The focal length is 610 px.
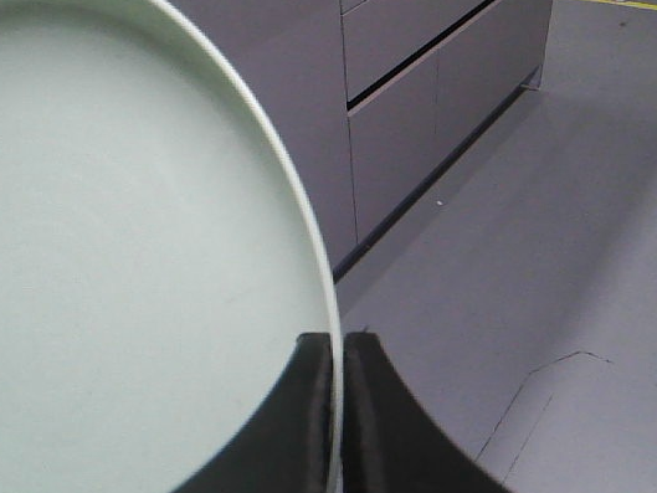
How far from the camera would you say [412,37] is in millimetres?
1372

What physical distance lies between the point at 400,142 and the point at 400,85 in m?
0.155

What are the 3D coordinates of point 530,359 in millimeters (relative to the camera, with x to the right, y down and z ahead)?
(438, 244, 1335)

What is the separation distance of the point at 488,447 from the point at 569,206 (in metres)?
0.808

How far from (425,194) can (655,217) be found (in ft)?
2.034

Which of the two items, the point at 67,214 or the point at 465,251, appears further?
the point at 465,251

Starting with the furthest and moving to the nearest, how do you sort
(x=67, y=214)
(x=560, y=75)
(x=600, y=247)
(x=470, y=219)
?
1. (x=560, y=75)
2. (x=470, y=219)
3. (x=600, y=247)
4. (x=67, y=214)

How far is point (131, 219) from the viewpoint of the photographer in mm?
146

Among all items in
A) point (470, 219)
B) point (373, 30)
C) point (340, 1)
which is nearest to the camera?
point (340, 1)

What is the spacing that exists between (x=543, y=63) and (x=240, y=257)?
7.512ft

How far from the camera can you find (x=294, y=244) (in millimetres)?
133

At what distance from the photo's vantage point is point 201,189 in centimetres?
14.0

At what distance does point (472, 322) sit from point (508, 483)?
390mm

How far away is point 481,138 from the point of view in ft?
6.644

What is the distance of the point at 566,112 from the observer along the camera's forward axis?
82.44 inches

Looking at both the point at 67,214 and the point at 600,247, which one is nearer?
the point at 67,214

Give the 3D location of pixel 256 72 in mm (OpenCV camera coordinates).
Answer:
(-119, -287, 1003)

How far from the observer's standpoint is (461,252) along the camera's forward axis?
1.612 m

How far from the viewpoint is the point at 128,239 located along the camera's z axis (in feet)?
0.480

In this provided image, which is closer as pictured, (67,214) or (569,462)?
(67,214)

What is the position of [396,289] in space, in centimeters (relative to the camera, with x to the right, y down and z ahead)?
(17.1, 10.9, 153.6)

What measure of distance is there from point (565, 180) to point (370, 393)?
1.857 m

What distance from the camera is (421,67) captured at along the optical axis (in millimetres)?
1453
